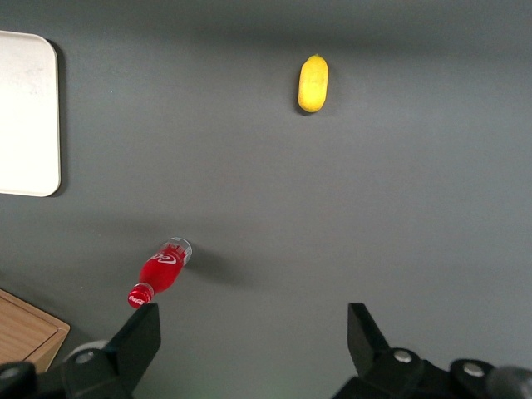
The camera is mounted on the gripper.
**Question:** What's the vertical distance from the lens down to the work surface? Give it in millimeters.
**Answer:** The camera is at 574 mm.

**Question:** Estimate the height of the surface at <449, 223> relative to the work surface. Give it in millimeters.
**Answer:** Its height is 0 mm.

